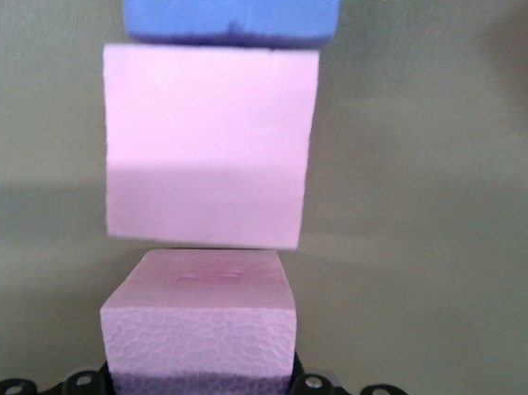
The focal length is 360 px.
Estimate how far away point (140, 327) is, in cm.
11.0
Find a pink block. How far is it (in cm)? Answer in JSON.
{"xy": [208, 124], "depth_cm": 10.4}
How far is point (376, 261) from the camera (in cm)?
17.8
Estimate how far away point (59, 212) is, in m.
0.175
